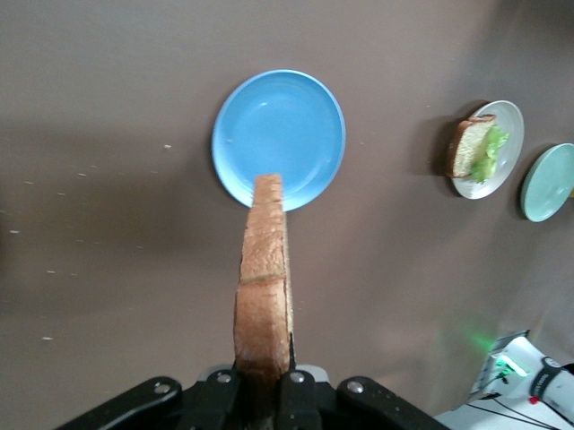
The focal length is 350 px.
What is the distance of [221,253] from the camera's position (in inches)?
20.97

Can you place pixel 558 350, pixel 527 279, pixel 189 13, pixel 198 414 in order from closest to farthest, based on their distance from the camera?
pixel 198 414
pixel 189 13
pixel 527 279
pixel 558 350

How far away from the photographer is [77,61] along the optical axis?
0.368m

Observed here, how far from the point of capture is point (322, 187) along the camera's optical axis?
1.768 feet

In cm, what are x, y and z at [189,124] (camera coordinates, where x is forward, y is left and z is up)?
(44.3, 12.9, 12.0)

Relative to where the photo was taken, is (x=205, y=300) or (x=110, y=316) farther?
(x=205, y=300)

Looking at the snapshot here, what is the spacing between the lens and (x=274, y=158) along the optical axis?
50.7cm

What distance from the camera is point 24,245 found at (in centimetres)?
41.0

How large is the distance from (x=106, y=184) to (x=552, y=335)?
1554 millimetres

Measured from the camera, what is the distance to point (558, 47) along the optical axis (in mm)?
697

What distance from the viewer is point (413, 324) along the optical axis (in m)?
0.840

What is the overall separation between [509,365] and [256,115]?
3.742ft

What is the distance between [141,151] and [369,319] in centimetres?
57.0

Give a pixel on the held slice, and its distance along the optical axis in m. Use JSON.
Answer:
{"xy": [264, 287], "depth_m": 0.122}

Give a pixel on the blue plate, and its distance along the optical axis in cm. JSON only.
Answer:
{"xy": [279, 137], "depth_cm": 49.8}

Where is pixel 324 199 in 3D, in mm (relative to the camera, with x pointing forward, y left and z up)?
(583, -57, 33)

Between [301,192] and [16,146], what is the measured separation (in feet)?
1.167

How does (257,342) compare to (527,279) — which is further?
(527,279)

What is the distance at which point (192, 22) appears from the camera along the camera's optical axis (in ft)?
1.320
